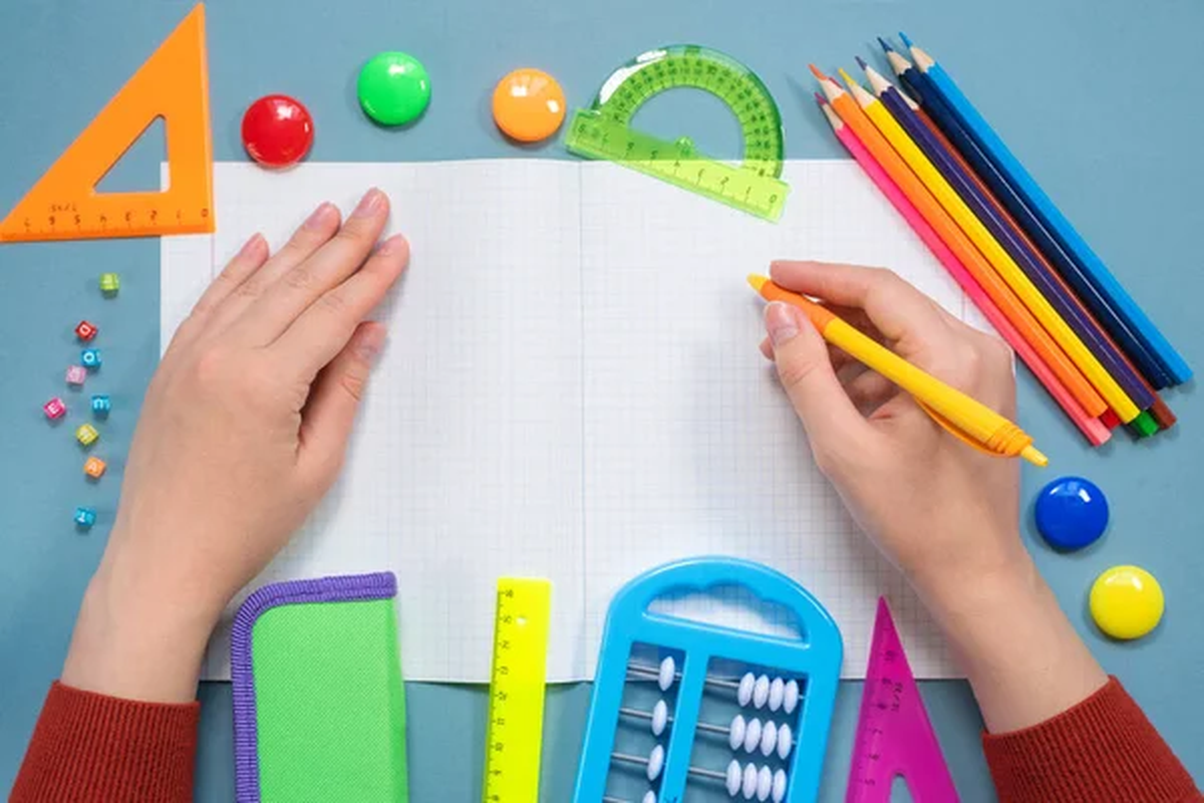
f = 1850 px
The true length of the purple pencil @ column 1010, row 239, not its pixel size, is 6.8 inches.
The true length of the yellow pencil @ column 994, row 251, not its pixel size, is 6.8 inches.
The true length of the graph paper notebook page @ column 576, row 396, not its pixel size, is 12.4 inches.
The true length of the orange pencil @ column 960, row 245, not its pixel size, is 6.7 inches.
